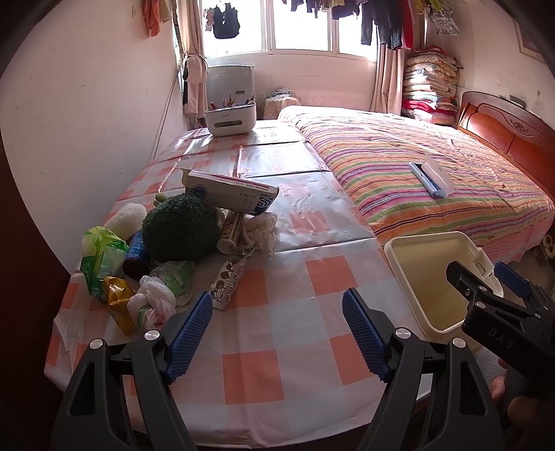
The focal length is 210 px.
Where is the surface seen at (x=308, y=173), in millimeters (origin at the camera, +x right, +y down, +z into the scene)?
(73, -146, 486)

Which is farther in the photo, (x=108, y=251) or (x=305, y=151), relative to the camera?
(x=305, y=151)

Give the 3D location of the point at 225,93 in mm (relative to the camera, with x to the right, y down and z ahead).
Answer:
(-511, -1402, 1717)

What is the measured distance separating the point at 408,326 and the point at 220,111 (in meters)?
0.850

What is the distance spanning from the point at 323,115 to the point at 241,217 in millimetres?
1049

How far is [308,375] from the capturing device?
0.570 ft

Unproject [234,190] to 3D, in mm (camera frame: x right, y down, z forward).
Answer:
(-59, -63, 285)

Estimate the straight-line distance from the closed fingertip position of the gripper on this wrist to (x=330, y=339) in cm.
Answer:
11.8

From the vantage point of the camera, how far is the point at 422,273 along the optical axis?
272 mm

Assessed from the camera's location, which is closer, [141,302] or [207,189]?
[141,302]

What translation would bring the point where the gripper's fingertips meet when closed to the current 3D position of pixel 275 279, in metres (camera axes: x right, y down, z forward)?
(-0.003, 0.021, 0.135)

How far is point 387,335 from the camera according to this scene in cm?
7.2

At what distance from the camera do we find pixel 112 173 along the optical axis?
2.036ft

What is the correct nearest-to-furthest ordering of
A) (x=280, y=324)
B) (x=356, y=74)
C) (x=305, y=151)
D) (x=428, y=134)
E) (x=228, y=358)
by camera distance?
(x=228, y=358)
(x=280, y=324)
(x=305, y=151)
(x=428, y=134)
(x=356, y=74)

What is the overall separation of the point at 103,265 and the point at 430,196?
644 millimetres

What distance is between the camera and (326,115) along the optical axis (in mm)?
1047

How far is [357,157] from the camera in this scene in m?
0.559

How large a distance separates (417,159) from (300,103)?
225.3 centimetres

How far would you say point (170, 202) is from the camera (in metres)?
0.239

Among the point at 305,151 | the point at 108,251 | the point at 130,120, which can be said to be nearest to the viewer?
the point at 108,251

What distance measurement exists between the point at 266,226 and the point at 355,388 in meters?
0.229

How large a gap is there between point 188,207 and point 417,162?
666mm

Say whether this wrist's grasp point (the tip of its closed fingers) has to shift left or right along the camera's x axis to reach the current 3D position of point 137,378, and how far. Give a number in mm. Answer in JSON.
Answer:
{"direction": "left", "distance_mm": 46}

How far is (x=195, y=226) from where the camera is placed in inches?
9.66

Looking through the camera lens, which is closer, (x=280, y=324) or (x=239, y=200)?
(x=280, y=324)

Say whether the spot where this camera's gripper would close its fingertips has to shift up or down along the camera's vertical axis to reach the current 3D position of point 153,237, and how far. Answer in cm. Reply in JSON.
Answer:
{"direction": "up", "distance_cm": 3.2}

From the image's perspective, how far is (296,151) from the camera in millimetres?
604
